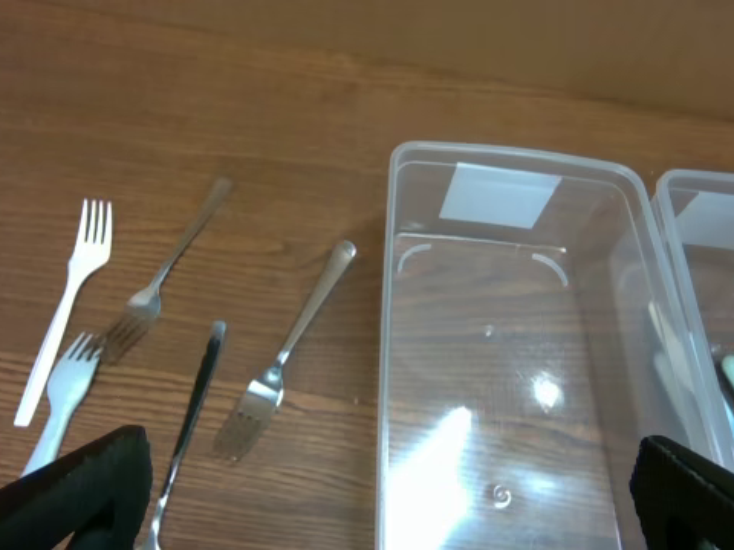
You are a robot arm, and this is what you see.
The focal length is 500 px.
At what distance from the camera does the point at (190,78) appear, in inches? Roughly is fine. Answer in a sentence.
Relative to the camera, the point at (190,78) sits at a depth of 20 in.

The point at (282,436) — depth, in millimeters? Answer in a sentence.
The distance between the lens and the point at (282,436) is 338 mm.

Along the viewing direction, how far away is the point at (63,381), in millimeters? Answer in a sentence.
The estimated depth of the point at (63,381) from the camera is 342 mm.

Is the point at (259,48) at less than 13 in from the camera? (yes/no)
no

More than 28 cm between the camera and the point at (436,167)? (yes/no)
yes

